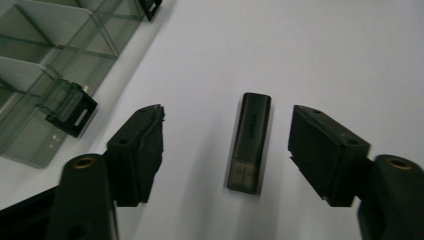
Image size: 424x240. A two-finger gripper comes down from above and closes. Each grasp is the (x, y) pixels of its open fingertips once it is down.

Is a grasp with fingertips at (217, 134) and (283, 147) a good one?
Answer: Yes

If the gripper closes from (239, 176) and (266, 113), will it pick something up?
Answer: No

